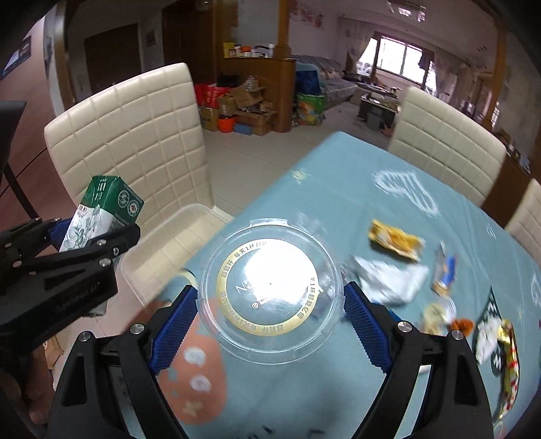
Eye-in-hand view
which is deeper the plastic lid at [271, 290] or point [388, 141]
point [388, 141]
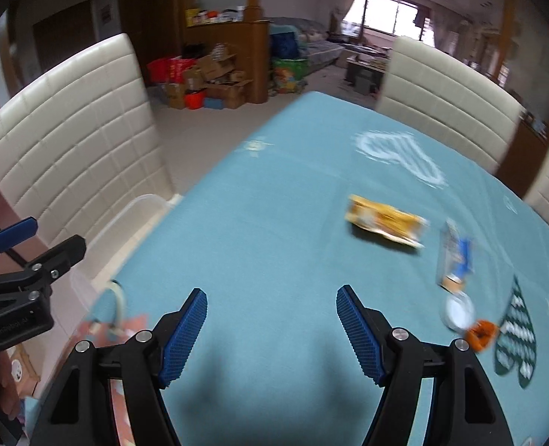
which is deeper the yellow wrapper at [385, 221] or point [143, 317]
the yellow wrapper at [385, 221]
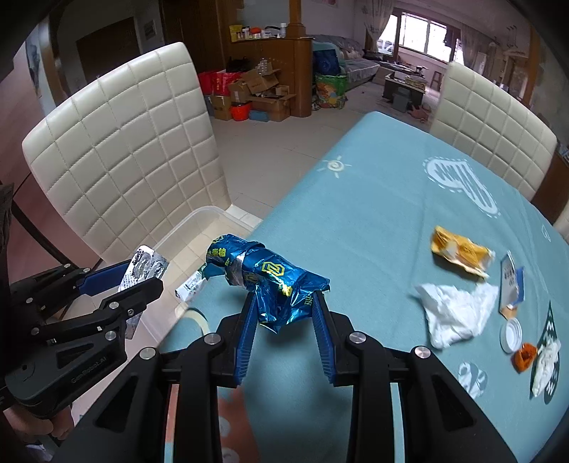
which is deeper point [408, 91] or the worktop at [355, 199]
point [408, 91]
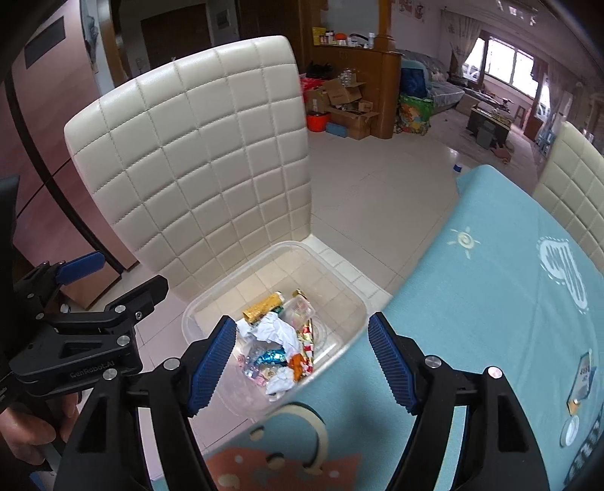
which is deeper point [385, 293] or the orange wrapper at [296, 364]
point [385, 293]
